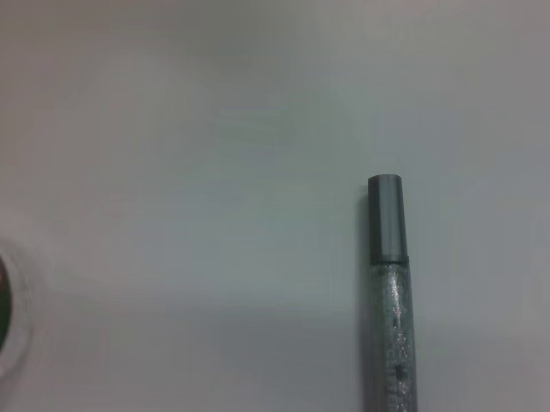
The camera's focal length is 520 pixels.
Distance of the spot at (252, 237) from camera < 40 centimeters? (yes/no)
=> Yes.
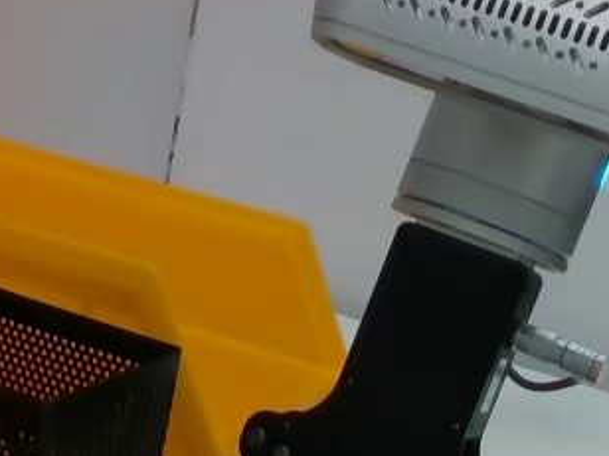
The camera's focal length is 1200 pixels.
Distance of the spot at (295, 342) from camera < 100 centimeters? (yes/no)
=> Yes.
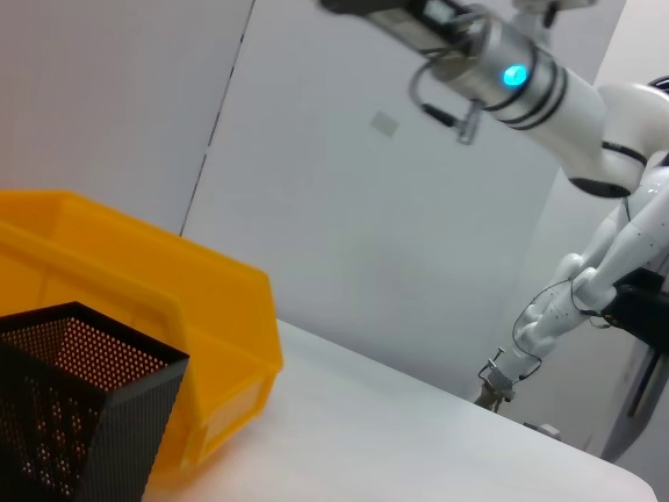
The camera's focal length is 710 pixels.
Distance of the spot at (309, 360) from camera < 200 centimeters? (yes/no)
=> Yes.
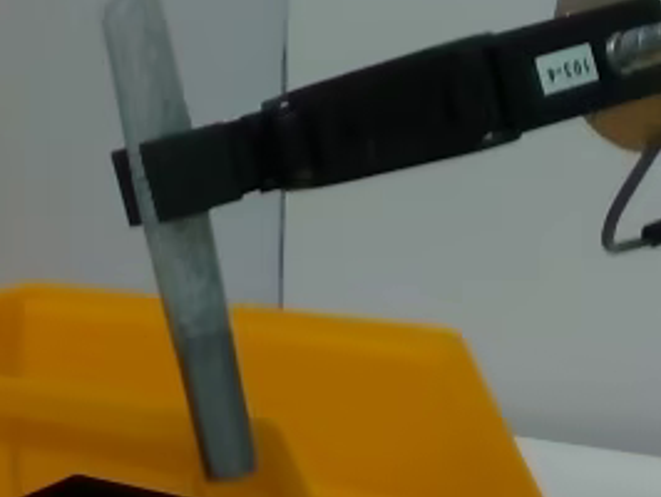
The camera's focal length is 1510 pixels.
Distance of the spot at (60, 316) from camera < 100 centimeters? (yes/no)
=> Yes.
